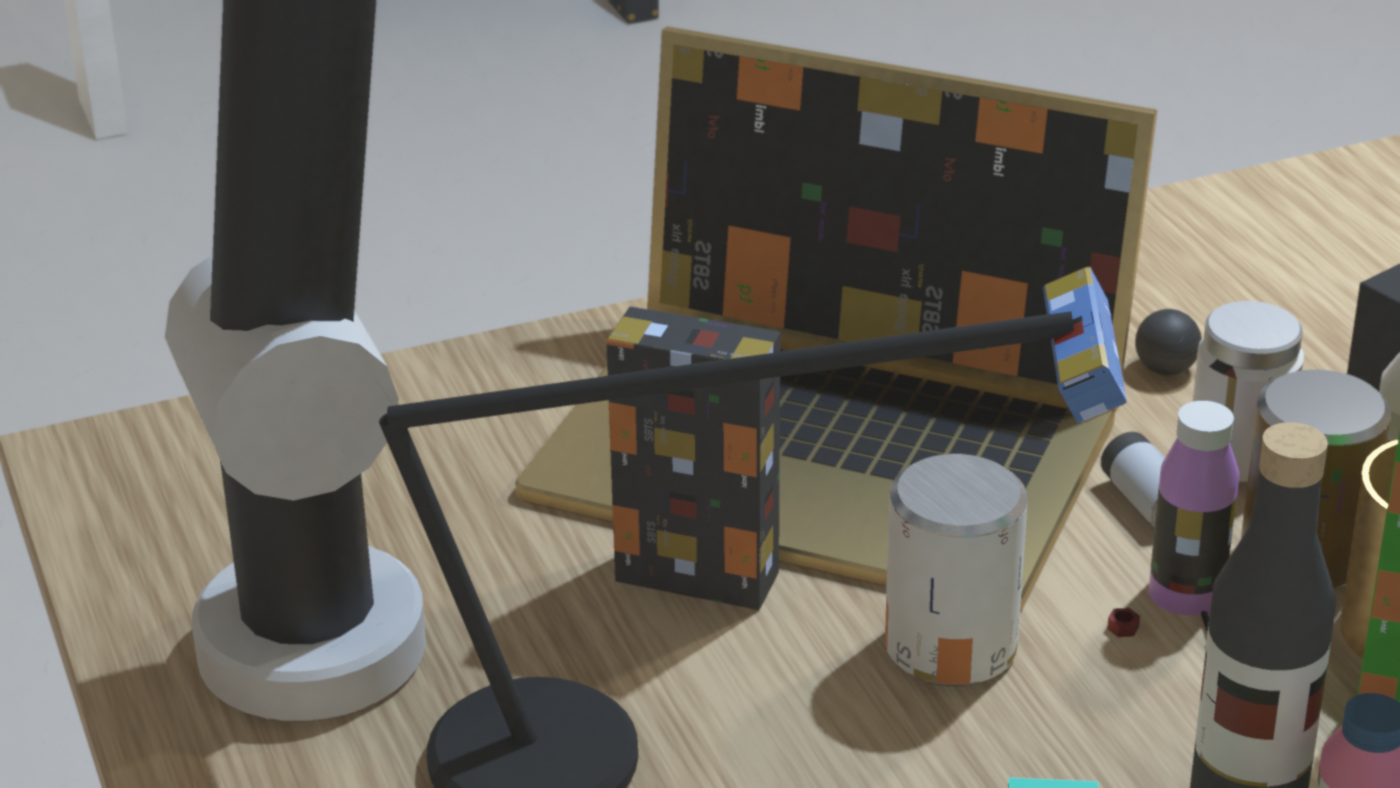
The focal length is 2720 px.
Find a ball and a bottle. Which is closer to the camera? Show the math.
Ball: at (1168, 341), depth ≈ 172.7 cm
Bottle: at (1269, 630), depth ≈ 131.5 cm
Comparison: 131.5 < 172.7
Closer to the camera: bottle
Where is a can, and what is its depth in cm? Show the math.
Location: (954, 569)
Opposite edges: (952, 685), (959, 454)
Size in the image = √((959 − 952)² + (685 − 454)²) = 231 px
True size ≈ 12.7 cm
Depth = focal length × true size ÷ size in the image = 2720 × 12.7 ÷ 231 = 149.5 cm
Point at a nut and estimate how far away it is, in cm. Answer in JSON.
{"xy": [1123, 622], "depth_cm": 153.0}
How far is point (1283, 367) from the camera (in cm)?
161.0
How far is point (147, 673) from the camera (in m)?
1.516
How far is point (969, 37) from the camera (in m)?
4.019
